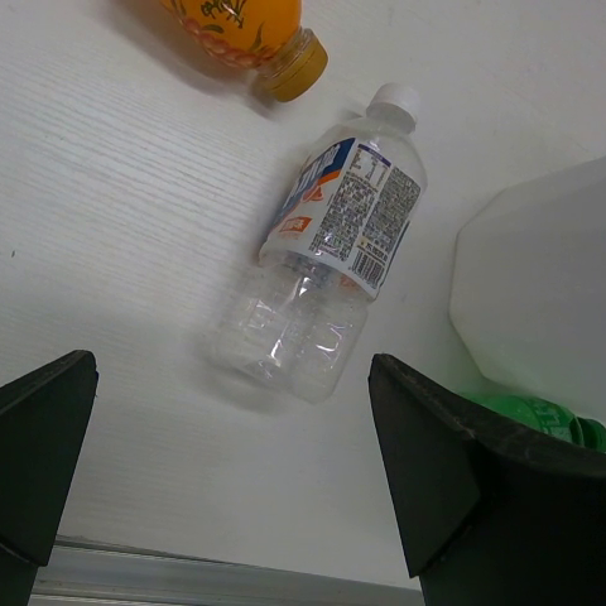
Looking at the image, the orange bottle is positioned relative to the label in this vertical direction: up.
For the label to get to the orange bottle, it must be dragged across the image to the left.
